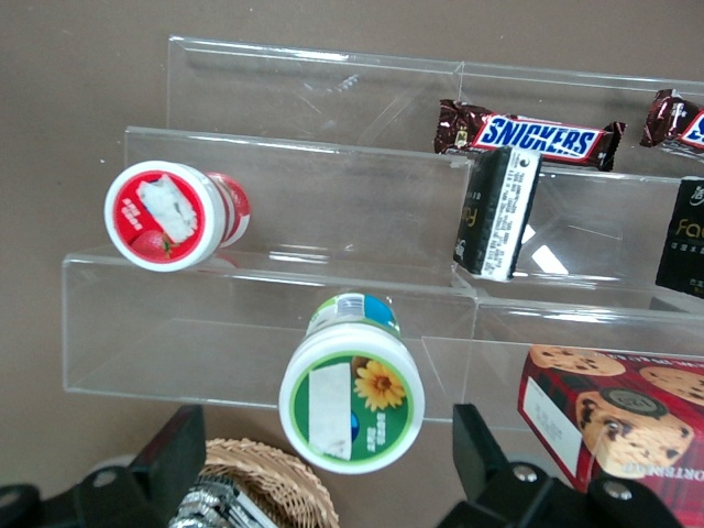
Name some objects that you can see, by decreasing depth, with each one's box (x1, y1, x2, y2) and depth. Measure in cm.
wicker basket: [201, 439, 339, 528], 36.5 cm
brown Snickers bar: [435, 100, 626, 170], 32.3 cm
brown Snickers bar: [640, 89, 704, 161], 31.8 cm
clear acrylic display stand: [63, 38, 704, 446], 23.3 cm
small black box: [454, 147, 541, 280], 23.2 cm
red cookie box: [518, 345, 704, 527], 16.3 cm
white green plastic jar: [278, 293, 425, 474], 15.3 cm

